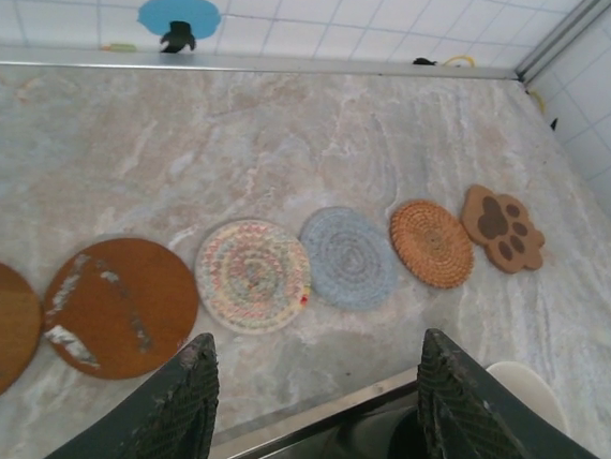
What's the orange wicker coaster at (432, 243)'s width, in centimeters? about 10.6 centimeters
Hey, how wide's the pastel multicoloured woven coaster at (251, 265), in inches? about 3.9 inches
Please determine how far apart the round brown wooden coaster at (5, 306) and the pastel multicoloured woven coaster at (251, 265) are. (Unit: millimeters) about 183 millimeters
